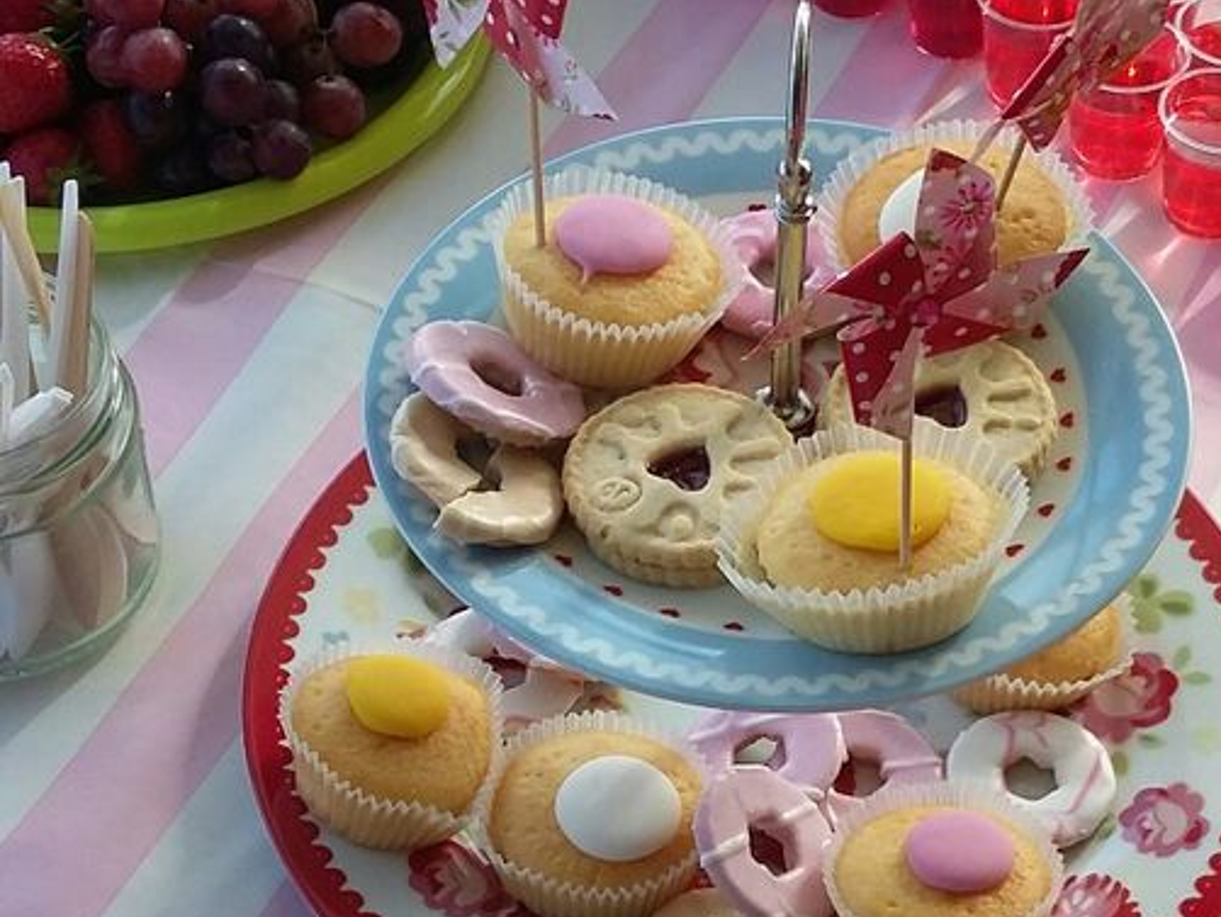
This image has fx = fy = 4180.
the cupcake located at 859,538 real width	2.7 inches
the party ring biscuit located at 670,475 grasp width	2.1 inches
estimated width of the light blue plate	7.3 inches
